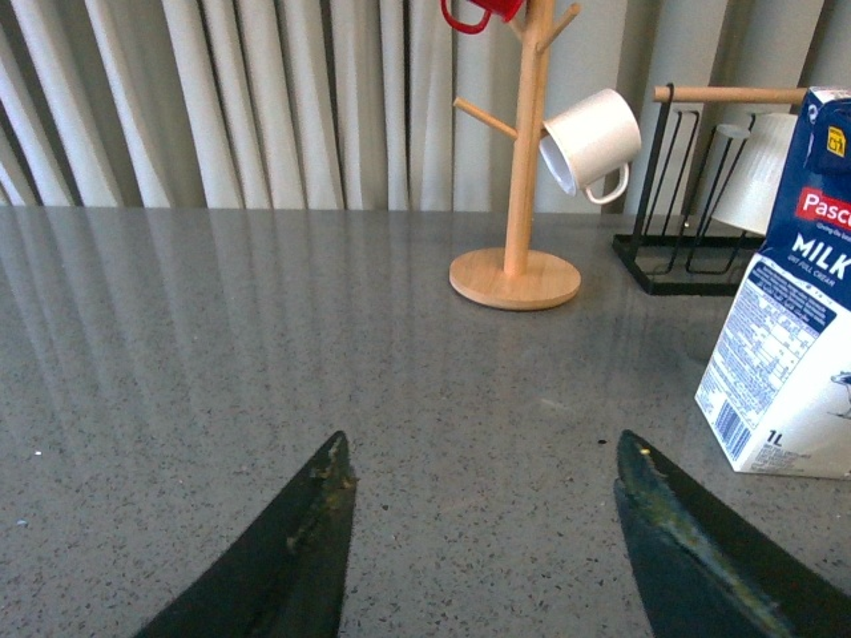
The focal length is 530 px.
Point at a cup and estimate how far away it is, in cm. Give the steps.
Position in the image: (592, 140)
Opposite edges: (553, 174), (637, 128)
Size in pixels = sqrt((637 - 553)^2 + (174 - 128)^2) = 96 px
Real size ≈ 8.0 cm
Distance = focal length * real size / size in pixels = 530 * 8.0 / 96 = 44.2 cm
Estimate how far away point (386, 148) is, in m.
0.70
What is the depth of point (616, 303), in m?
0.49
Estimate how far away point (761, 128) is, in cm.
45.4
